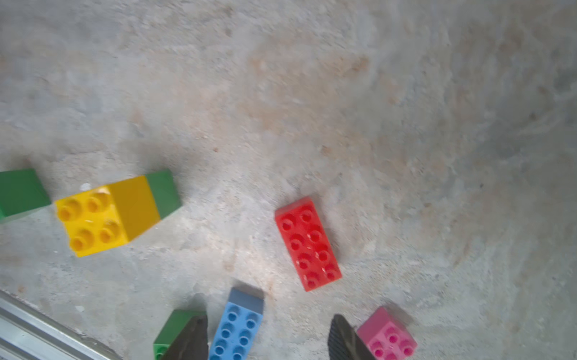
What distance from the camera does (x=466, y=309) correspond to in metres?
0.23

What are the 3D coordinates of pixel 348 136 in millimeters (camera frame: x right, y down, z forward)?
(47, -31, 199)

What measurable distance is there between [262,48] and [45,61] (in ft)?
0.57

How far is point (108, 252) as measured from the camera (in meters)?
0.20

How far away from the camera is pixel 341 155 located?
0.20 m

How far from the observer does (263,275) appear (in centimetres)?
21.3

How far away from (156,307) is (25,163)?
16.3cm

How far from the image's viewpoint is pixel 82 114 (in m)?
0.19

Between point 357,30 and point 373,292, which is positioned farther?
point 373,292

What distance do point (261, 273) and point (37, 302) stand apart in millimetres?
216

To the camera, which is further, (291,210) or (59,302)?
(59,302)

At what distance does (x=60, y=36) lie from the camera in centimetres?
17.8

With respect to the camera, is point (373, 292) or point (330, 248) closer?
point (330, 248)

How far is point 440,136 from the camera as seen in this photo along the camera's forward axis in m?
0.20

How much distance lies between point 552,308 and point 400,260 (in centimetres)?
13.8

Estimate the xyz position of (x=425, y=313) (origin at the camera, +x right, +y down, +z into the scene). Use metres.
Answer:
(0.121, 0.111, 0.225)

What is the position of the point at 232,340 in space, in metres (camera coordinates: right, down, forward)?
(-0.049, 0.128, 0.201)

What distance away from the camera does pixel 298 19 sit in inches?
7.30

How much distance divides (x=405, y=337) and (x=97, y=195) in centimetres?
24.5

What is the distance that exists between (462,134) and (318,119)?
11.2 cm

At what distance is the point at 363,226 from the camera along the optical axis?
21.1 centimetres
